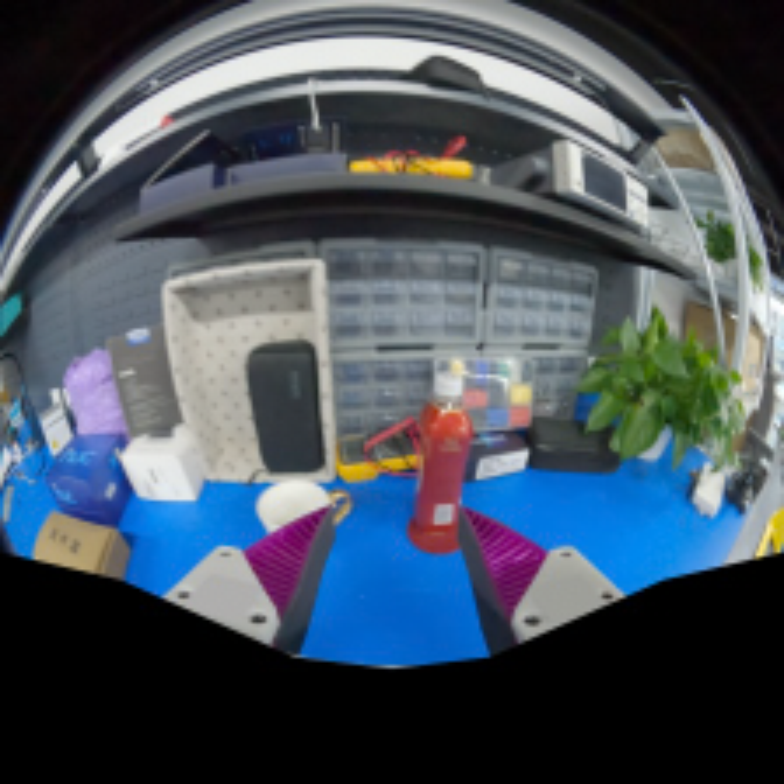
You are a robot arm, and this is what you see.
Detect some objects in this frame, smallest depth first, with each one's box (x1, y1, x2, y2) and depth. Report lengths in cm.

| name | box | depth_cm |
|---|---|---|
| red bottle | [410, 374, 472, 553] | 32.5 |
| white cup | [256, 480, 350, 532] | 34.1 |
| white box | [119, 427, 206, 500] | 38.9 |
| cardboard box | [105, 326, 182, 438] | 40.0 |
| black power bank | [248, 340, 326, 472] | 41.8 |
| white box | [161, 252, 336, 483] | 43.9 |
| black case | [528, 416, 620, 472] | 48.1 |
| cardboard box | [466, 430, 528, 483] | 49.4 |

